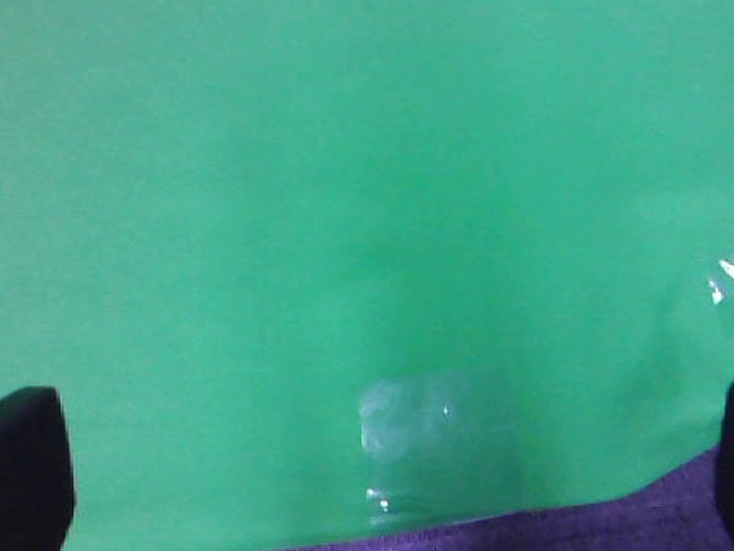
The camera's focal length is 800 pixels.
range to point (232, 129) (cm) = 36.6
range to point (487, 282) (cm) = 34.3
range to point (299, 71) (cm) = 37.0
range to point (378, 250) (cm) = 34.9
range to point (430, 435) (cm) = 33.0
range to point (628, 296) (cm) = 33.8
